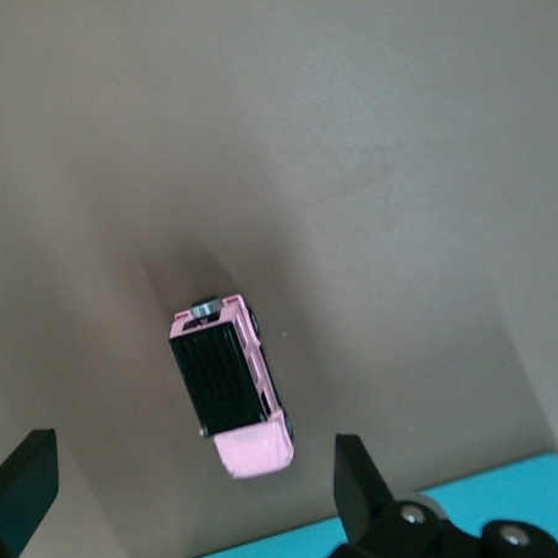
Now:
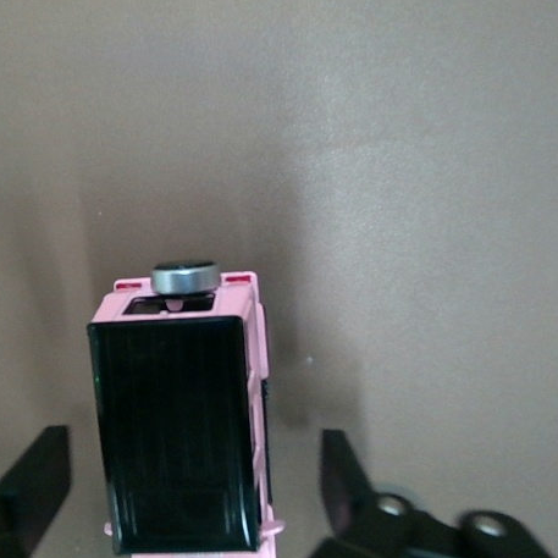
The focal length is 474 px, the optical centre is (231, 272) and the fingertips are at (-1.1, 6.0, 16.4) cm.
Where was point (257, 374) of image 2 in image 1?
[250, 343]
